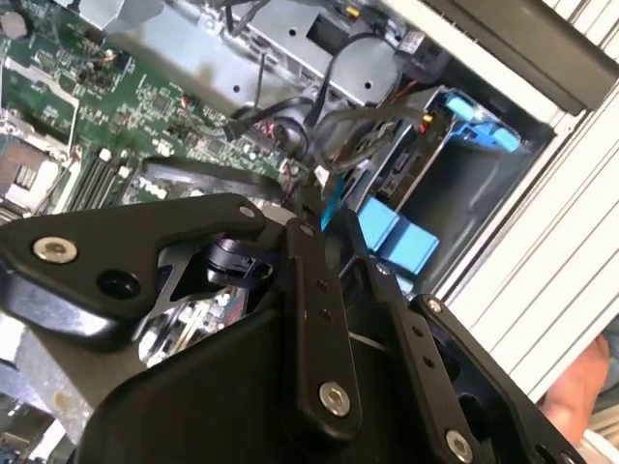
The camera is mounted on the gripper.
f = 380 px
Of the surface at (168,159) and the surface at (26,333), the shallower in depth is the surface at (26,333).
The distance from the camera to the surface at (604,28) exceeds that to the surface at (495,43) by 15.8 cm.
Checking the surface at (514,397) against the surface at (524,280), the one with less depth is the surface at (514,397).
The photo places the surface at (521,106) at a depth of 20.1 cm.
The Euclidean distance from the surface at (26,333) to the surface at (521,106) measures 22.7 cm.
